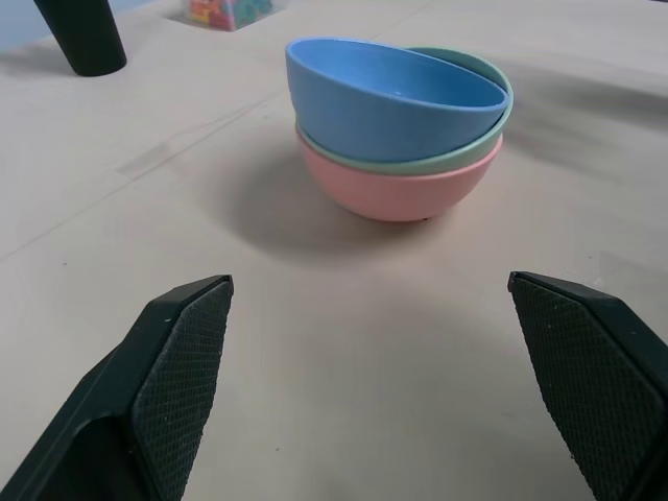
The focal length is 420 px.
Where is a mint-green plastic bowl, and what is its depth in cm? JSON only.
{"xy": [476, 150], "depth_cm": 22.6}
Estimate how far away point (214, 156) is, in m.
0.36
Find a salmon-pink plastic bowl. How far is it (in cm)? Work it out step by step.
Location: (398, 198)
Edge pixels: (311, 174), (480, 180)
Span in pixels = √((480 − 311)² + (180 − 174)²) = 169 px
True span ≈ 10.6 cm
Depth = focal length × true span / span in pixels = 420 × 10.6 / 169 = 26.3 cm
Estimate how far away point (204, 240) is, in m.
0.29
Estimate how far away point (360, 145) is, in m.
0.22
